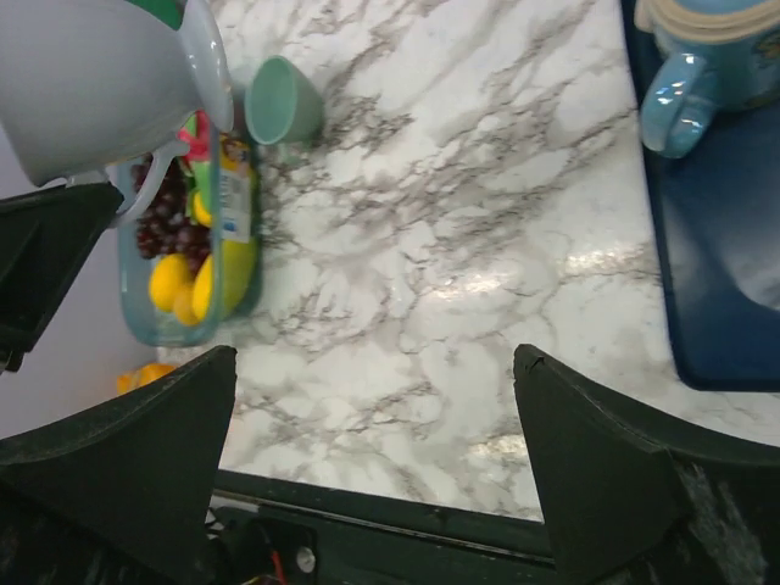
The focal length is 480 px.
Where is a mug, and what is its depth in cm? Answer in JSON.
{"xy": [711, 73], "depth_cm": 25.7}
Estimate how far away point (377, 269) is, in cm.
50.3
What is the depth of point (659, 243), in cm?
33.9
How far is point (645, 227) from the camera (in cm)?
34.8
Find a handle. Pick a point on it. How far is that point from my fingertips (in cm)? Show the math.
Where the fingertips would meet: at (373, 358), depth ≈ 14.9 cm
Handle: at (675, 116), depth ≈ 26.0 cm
Ahead = object depth − fingertip depth = 26.0 − 14.9 = 11.1 cm
Right of the fingertips ≈ 16.1 cm
Down from the fingertips ≈ -11.8 cm
Straight-line distance = √(ahead² + right² + down²) = √(11.1² + 16.1² + (-11.8)²) = 22.8 cm
